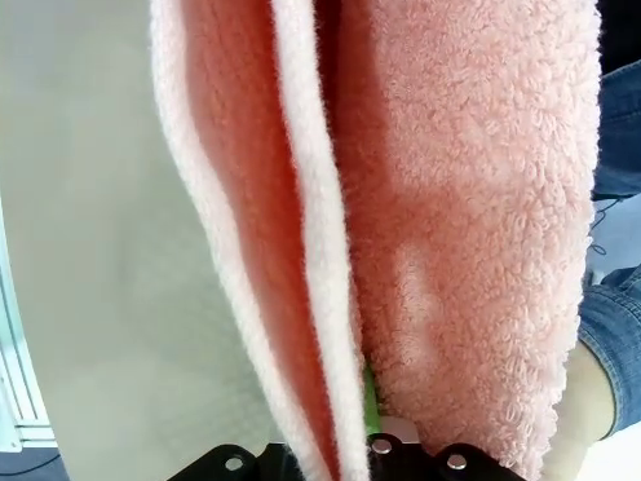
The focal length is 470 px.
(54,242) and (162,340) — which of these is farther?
(162,340)

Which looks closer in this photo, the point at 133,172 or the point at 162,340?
the point at 133,172

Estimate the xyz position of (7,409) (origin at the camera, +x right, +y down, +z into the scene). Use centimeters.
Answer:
(-54.0, 27.9, 63.4)

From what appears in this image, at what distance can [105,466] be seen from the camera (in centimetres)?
55.2

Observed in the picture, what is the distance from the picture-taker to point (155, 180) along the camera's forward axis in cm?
49.7

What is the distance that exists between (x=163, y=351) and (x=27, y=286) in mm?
188

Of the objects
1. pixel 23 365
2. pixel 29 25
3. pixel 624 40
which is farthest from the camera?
pixel 23 365

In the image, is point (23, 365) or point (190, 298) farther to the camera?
point (23, 365)

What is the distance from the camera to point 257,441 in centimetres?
59.8

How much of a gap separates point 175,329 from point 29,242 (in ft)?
0.681

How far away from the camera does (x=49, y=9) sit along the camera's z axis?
0.423 m

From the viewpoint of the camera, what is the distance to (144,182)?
49.4 centimetres

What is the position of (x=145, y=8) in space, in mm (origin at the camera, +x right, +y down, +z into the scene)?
(-194, -261, 452)

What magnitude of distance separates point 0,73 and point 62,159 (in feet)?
0.449

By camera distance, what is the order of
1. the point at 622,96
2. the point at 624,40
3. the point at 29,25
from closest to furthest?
the point at 624,40 → the point at 622,96 → the point at 29,25

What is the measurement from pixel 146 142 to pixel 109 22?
14.8cm

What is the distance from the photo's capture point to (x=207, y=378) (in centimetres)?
56.0

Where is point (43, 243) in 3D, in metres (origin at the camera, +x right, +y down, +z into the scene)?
(-0.323, -0.001, 0.478)

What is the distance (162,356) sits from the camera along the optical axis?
1.771ft

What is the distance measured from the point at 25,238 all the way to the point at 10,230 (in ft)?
0.069

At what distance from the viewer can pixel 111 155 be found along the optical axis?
479 millimetres

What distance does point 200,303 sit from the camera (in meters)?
0.538
